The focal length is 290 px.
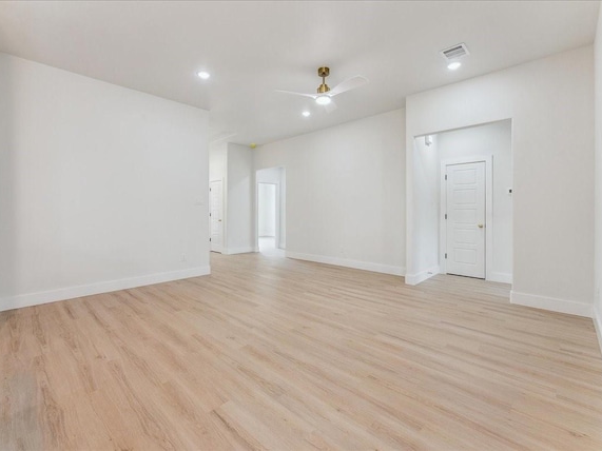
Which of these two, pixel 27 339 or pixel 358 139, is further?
pixel 358 139

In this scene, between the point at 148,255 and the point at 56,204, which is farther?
the point at 148,255

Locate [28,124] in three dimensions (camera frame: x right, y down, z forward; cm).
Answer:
(-342, -127, 344)

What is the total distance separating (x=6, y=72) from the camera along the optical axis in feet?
10.8

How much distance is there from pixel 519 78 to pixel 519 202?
1.57 meters

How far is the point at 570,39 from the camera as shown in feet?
10.6

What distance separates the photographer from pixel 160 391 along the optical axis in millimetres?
1839

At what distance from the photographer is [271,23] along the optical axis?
284 centimetres

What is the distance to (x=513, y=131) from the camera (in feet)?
12.5

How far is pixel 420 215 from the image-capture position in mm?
5009

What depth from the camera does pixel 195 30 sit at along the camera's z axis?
2.92 m

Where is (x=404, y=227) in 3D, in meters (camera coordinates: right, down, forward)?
(1.91, 0.03, 5.41)

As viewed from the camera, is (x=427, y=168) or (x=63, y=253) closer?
(x=63, y=253)

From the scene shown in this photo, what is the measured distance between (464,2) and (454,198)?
3615 millimetres

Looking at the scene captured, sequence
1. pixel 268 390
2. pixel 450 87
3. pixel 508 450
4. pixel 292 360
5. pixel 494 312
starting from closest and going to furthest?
pixel 508 450, pixel 268 390, pixel 292 360, pixel 494 312, pixel 450 87

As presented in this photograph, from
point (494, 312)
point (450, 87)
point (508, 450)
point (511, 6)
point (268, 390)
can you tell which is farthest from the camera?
point (450, 87)

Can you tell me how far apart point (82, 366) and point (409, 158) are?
488 cm

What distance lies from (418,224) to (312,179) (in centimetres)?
281

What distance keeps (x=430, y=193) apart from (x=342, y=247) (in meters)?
2.06

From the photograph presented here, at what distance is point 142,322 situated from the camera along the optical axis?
2.99 meters

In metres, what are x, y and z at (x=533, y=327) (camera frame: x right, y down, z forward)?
(2.39, 1.05, 3.05)

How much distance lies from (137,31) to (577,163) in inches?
199

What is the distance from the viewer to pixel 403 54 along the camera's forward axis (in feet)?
11.3
